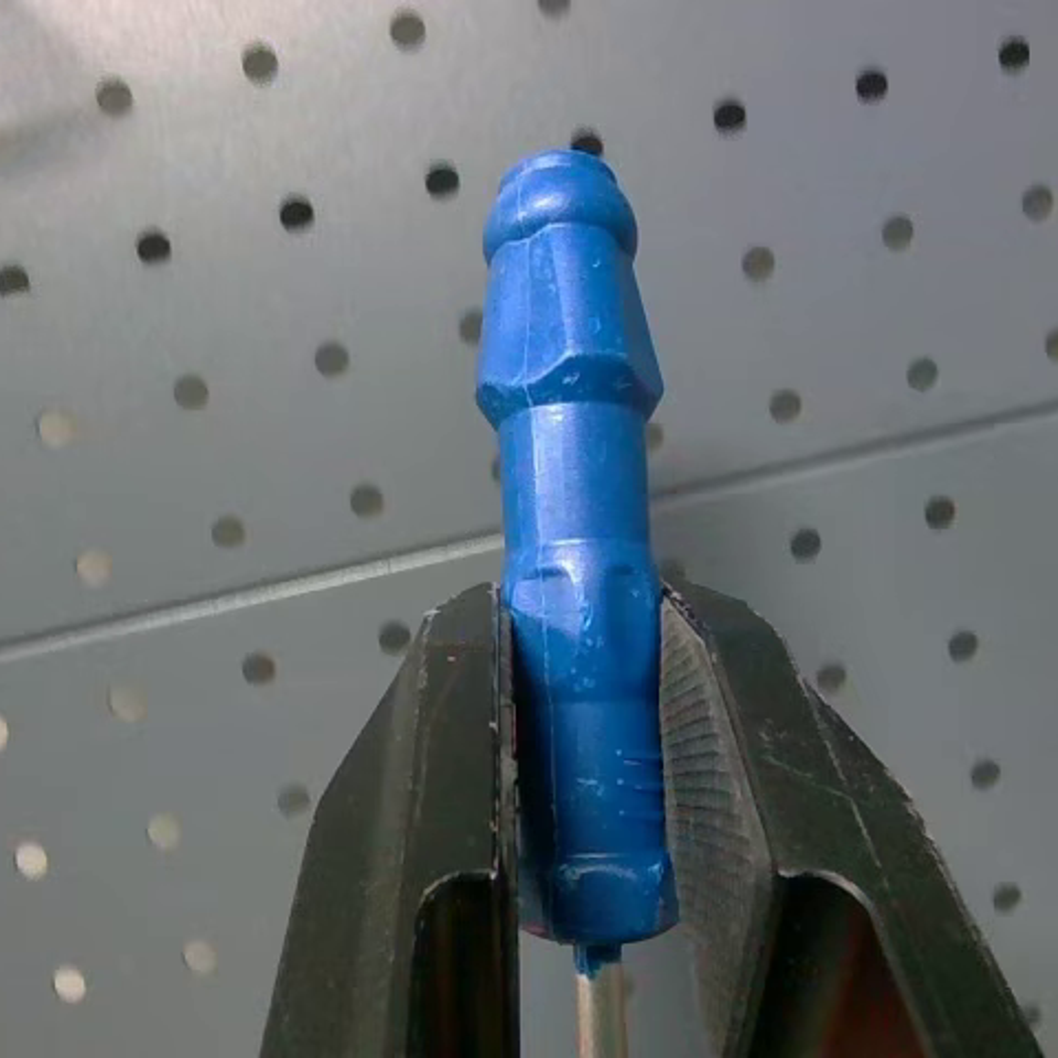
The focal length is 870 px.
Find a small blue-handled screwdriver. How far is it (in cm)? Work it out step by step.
Pixel: (576, 574)
Opposite edges: (562, 150), (586, 946)
Size in the image = √((586 − 562)² + (946 − 150)²) = 796 px
True size ≈ 9.1 cm
Depth = focal length × true size ÷ size in the image = 870 × 9.1 ÷ 796 = 9.9 cm
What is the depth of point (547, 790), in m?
0.09
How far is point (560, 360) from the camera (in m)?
0.10
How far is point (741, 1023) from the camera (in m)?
0.06
